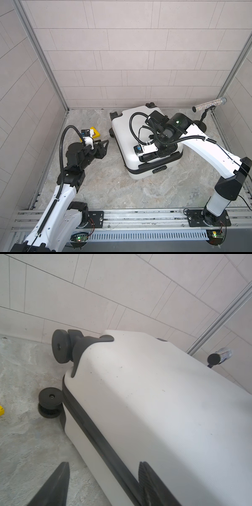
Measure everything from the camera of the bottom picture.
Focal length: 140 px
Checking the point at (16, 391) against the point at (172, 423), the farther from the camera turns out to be the point at (16, 391).
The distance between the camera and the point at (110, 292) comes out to 49.2 cm.
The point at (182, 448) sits 12.7 cm from the camera.
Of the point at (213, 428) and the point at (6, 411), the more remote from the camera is the point at (6, 411).
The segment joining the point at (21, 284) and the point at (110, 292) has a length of 27.0 cm.
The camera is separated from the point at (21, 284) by 36.9 cm.
